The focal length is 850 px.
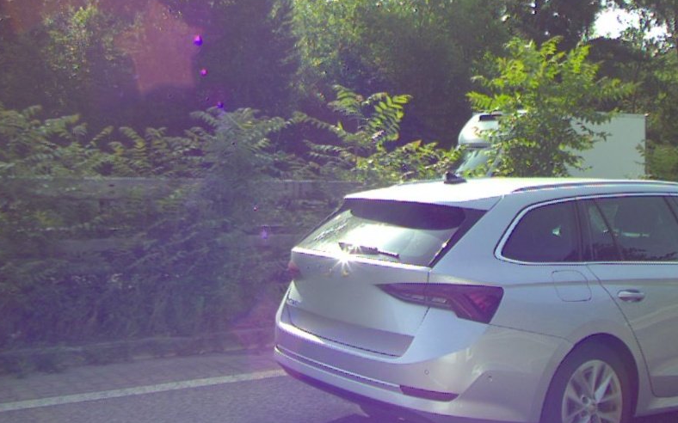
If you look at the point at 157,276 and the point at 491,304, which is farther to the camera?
the point at 491,304

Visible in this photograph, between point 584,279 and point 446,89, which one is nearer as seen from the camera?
point 584,279

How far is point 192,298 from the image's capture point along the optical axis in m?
3.22

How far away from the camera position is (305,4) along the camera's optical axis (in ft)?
140

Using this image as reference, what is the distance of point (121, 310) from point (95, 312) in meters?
0.10

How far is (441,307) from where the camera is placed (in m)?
3.96

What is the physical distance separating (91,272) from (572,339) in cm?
248

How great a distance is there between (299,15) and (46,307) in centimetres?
3999

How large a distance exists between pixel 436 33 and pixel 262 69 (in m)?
8.58

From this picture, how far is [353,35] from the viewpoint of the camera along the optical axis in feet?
136

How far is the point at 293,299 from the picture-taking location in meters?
3.45

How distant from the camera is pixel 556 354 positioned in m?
4.40

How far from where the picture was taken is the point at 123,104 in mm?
32809

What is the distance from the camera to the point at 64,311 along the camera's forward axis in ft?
9.97

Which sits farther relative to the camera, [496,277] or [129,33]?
[129,33]

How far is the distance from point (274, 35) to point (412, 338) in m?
33.1

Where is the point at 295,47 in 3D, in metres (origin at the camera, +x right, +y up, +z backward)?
(-1.89, 6.63, -35.40)

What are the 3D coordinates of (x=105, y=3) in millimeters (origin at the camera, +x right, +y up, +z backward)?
(-10934, 9386, -38338)

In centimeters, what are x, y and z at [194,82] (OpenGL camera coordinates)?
(-641, 540, -3651)

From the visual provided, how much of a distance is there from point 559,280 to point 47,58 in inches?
1196

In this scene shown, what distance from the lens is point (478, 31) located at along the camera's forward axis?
1811 inches

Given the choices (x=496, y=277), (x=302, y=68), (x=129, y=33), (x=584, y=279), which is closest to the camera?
(x=496, y=277)

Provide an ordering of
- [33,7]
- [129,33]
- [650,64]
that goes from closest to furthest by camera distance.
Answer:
[129,33] → [33,7] → [650,64]
